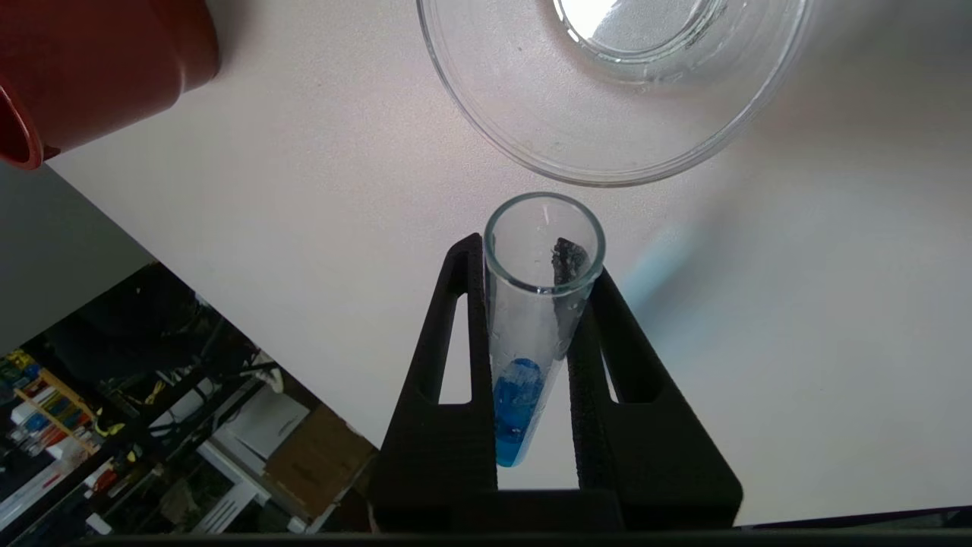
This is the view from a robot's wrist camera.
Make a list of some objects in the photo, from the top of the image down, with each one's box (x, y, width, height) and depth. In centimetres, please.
- clear glass bowl: [418, 0, 394, 186], 15.7 cm
- red cup: [0, 0, 219, 169], 18.3 cm
- brown cardboard box: [264, 405, 112, 114], 233.1 cm

